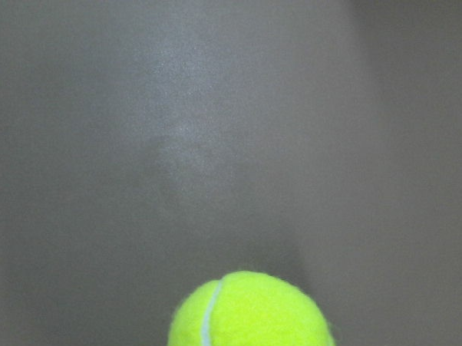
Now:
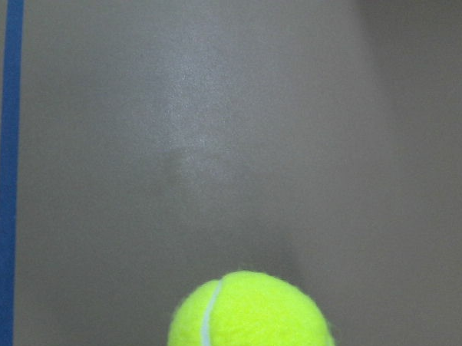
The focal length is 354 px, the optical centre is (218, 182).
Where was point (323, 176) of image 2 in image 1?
[309, 166]
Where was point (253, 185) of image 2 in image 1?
[236, 176]
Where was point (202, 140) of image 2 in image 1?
[183, 129]
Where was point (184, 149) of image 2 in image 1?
[163, 138]
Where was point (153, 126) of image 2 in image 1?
[130, 114]
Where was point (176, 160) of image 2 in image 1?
[155, 150]
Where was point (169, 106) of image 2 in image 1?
[147, 93]
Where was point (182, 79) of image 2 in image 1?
[161, 65]
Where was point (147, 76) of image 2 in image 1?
[124, 61]
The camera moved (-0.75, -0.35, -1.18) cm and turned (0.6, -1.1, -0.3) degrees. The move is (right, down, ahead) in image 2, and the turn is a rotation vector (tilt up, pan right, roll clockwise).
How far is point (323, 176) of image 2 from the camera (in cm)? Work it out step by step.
In image 1: (309, 166)
Lens distortion: small
Without the rotation = (309, 166) rotated by (-0.6, 1.1, 0.3) degrees = (316, 170)
Shift in x = 316 - 323 = -7 px, too small to triangulate
Depth: about 23.3 cm
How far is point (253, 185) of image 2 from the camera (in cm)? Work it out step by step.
In image 1: (236, 176)
Lens distortion: small
Without the rotation = (236, 176) rotated by (-0.6, 1.1, 0.3) degrees = (243, 180)
Shift in x = 243 - 253 = -10 px
Pixels from centre = 243 - 218 = 25 px
Depth = (focal length * move right - pixels from centre * move ahead) / shift = (354 * (-0.75) - 25 * (-1.18)) / (-10) = (-265.5 - (-29.5)) / (-10) = -236 / (-10) = 23.6 cm
